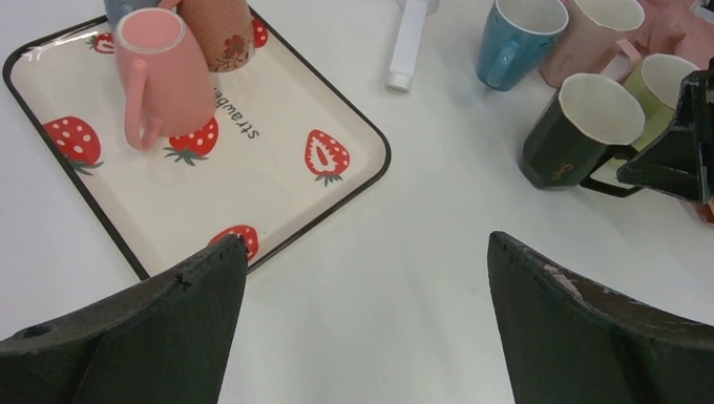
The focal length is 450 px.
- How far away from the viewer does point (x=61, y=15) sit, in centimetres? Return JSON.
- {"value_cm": 52.4}
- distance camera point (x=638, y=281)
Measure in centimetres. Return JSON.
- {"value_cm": 44.7}
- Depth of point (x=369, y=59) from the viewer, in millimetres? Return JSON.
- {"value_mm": 548}
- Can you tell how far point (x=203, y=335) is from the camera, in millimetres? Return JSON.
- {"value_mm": 111}
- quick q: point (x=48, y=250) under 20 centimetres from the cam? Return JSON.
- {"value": false}
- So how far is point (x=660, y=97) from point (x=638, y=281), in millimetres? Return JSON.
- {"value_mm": 184}
